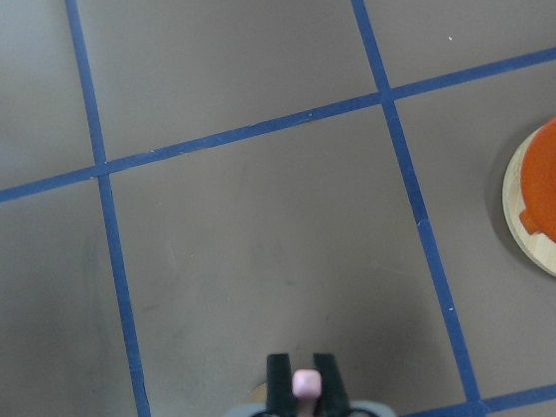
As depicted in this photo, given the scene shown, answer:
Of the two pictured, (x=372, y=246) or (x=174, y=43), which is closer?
(x=372, y=246)

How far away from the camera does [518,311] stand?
0.33 metres

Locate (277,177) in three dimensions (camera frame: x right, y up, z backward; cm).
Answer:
(0.0, 2.5, -36.3)

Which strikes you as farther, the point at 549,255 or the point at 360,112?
the point at 360,112

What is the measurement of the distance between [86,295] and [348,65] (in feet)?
0.91

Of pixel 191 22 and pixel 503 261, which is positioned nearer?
pixel 503 261

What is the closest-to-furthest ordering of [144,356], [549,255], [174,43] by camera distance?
1. [549,255]
2. [144,356]
3. [174,43]

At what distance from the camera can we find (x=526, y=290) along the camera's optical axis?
334 millimetres

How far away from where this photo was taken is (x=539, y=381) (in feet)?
1.06

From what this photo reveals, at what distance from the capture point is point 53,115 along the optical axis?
38.8cm

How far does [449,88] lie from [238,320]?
0.789 feet

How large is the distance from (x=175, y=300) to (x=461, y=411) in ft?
0.73

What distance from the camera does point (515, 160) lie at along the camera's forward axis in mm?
339

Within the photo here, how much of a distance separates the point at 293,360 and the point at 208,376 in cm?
6.5

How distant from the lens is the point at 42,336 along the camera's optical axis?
14.12 inches

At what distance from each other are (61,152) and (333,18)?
9.84 inches

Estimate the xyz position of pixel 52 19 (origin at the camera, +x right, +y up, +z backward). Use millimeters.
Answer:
(-198, 166, -402)

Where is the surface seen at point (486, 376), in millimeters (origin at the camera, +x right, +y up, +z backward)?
(147, -119, -327)

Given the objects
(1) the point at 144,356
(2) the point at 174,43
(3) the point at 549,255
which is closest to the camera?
(3) the point at 549,255

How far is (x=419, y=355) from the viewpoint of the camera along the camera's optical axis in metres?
0.33

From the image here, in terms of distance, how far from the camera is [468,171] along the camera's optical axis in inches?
13.81

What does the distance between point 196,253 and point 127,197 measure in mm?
74

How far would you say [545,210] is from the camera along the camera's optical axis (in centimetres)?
21.4
